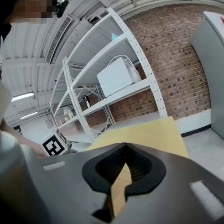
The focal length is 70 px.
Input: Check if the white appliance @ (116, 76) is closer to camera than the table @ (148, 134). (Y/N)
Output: N
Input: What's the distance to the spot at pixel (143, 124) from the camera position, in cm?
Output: The depth is 46.1 centimeters.
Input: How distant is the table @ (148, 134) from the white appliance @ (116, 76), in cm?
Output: It's about 47.3 centimeters.
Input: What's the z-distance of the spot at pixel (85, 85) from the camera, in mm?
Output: I'd estimate 1102 millimeters.
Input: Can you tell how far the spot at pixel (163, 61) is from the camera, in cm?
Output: The camera is 65.8 centimeters from the spot at pixel (163, 61).
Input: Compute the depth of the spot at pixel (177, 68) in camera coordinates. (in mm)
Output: About 575 millimeters.
